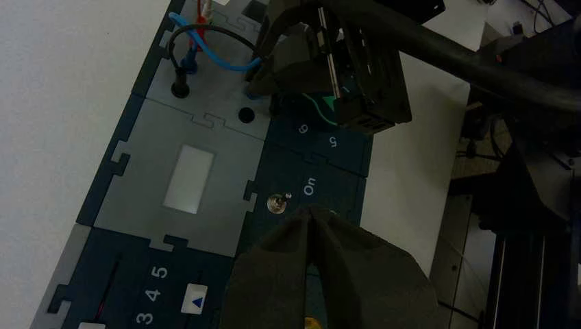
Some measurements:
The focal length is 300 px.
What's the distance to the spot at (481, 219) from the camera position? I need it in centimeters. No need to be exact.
Approximately 49 cm.
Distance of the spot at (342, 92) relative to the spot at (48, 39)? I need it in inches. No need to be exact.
roughly 8 in
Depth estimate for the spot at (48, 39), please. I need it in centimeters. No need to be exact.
Roughly 21 cm from the viewpoint.
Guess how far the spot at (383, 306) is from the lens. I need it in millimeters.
Maybe 69 mm.
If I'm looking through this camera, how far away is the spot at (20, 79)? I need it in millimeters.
About 199 mm.
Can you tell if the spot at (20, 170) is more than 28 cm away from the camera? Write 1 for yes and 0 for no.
0
